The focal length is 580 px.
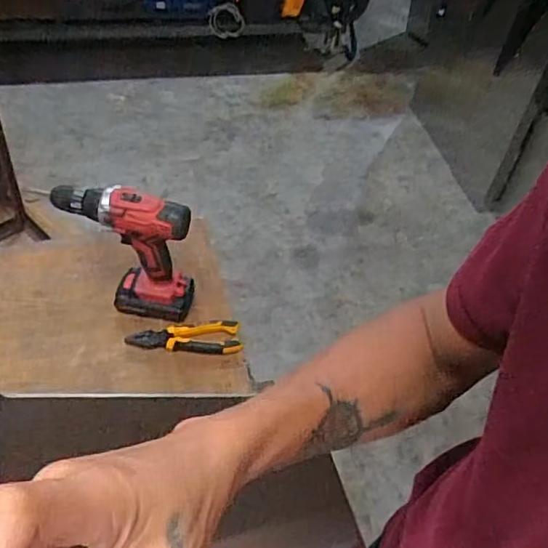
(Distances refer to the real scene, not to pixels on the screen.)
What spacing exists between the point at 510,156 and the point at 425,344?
2.00 meters

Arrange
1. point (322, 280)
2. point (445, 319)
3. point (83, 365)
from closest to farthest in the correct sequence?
point (445, 319) < point (83, 365) < point (322, 280)

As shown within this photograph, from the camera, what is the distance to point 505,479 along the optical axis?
322mm

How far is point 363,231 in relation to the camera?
2.39 m

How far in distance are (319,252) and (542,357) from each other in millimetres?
1926

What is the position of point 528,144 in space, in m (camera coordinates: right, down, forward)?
(0.983, -0.501, 2.233)

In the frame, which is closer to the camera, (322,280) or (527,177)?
(322,280)

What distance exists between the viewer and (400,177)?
2659mm

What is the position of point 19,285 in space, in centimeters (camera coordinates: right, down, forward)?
(-39.8, 1.8, 90.7)

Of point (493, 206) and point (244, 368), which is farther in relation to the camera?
point (493, 206)

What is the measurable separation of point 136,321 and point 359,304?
52.03 inches

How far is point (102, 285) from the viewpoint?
2.997 feet

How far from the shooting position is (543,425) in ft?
0.98

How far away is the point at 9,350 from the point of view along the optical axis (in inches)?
32.15

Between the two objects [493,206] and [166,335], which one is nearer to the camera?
[166,335]

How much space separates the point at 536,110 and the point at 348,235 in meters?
0.83

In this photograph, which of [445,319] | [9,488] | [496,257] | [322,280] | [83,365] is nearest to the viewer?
[9,488]

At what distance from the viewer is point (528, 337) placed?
317mm

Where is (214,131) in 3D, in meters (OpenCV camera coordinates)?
(-0.278, -0.671, 2.719)

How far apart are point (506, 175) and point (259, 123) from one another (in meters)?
1.15

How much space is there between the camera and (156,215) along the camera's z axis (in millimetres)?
749

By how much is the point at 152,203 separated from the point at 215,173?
182.5 cm

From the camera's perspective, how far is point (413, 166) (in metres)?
2.70
